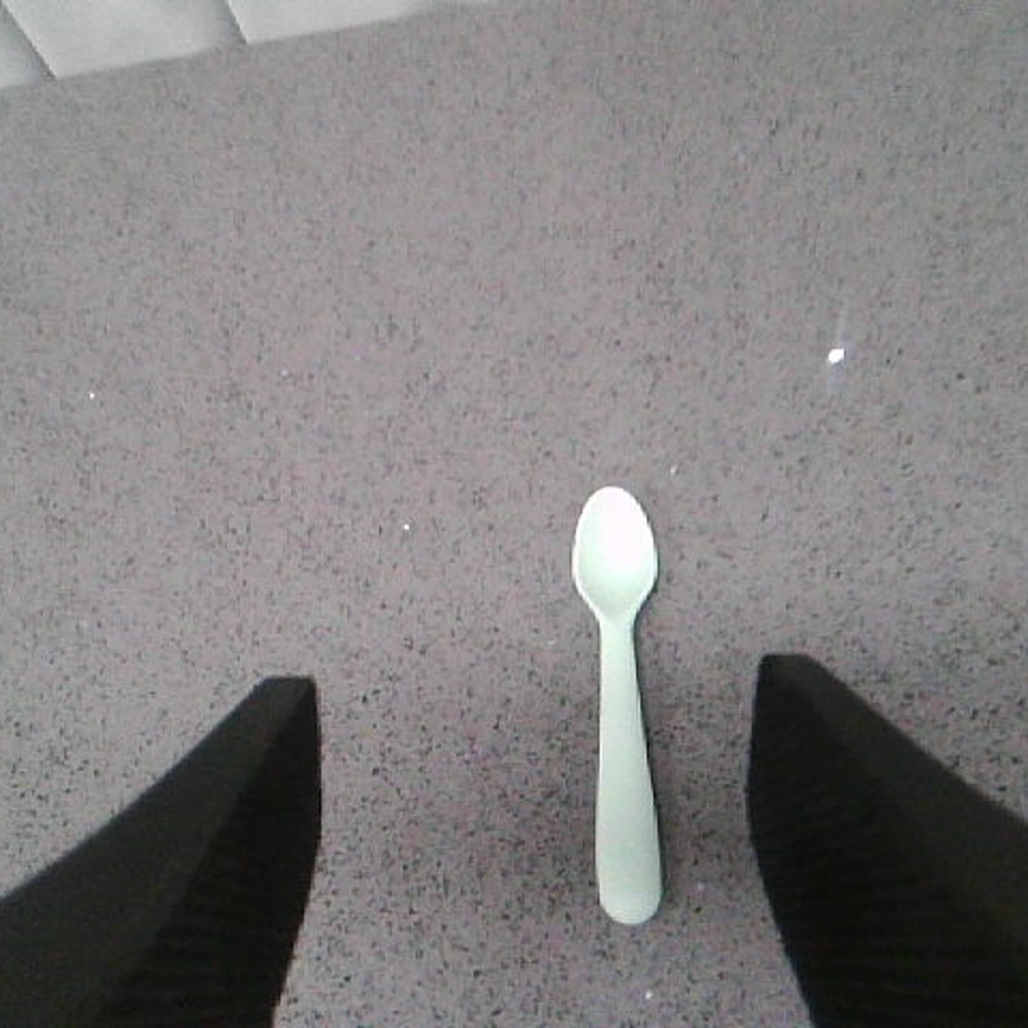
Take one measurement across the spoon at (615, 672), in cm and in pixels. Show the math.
Physical size ≈ 15.8 cm
Endpoints: (613, 487), (619, 921)
Size in pixels = √((619 − 613)² + (921 − 487)²) = 434 px
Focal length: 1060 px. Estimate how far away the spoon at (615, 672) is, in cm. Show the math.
Depth = focal length × physical size ÷ size in pixels = 1060 × 15.8 ÷ 434 = 38.6 cm
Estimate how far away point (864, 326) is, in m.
0.448
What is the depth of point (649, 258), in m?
0.485
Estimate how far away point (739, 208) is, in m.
0.488
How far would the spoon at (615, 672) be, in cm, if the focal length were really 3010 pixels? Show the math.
Depth = focal length × physical size ÷ size in pixels = 3010 × 15.8 ÷ 434 = 109.6 cm
